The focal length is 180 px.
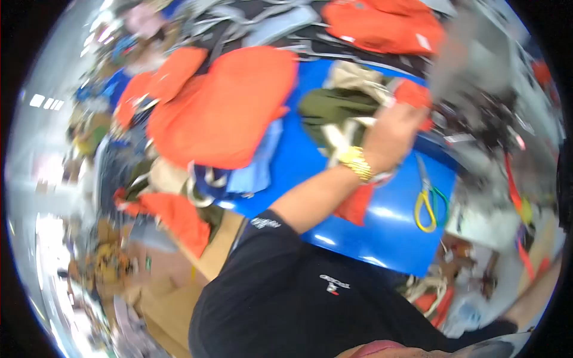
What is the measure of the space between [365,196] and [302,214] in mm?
147

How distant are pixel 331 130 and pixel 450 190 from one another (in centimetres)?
37.7

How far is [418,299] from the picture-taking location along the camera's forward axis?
0.62 metres

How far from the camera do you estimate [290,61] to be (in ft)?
1.32

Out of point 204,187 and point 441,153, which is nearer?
point 441,153

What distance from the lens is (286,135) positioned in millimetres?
477

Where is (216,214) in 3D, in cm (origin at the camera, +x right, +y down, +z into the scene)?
(-27.6, 10.5, 63.7)

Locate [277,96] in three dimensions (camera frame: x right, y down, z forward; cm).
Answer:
(-3.4, -21.9, 41.3)

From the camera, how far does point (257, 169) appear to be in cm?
45.1

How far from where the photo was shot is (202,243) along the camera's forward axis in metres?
0.68

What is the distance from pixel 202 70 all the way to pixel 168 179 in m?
0.50

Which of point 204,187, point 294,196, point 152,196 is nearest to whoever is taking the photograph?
point 294,196

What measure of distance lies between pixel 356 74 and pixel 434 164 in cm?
29.9

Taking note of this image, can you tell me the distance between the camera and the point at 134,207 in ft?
2.01

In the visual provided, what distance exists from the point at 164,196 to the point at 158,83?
1.884ft

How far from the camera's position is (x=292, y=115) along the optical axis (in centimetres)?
46.4

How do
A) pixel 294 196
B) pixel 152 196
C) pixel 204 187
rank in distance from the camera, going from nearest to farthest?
pixel 294 196, pixel 204 187, pixel 152 196

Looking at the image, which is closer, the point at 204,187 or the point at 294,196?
the point at 294,196

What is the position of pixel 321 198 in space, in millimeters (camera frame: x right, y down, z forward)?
(53, 21, 319)

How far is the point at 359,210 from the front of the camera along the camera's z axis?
375 mm

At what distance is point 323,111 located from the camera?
410 millimetres

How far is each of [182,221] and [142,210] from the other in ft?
0.85

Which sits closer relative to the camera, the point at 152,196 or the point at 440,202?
the point at 440,202
